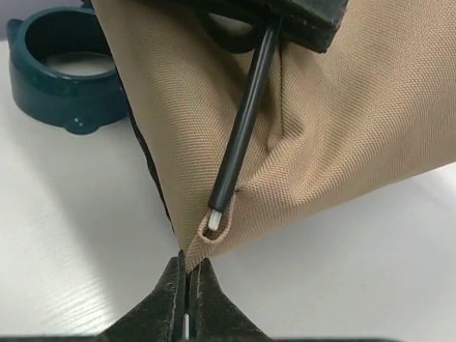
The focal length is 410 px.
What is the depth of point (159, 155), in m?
0.150
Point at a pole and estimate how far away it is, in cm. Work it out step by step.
Position in the image: (243, 130)
Endpoints: (210, 230), (273, 25)
Apparent span = √((273 − 210)² + (230 − 25)²) = 214 px
Actual span ≈ 6.8 cm
Depth = focal length × actual span / apparent span = 410 × 6.8 / 214 = 13.0 cm
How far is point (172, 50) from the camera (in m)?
0.148
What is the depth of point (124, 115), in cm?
49.4
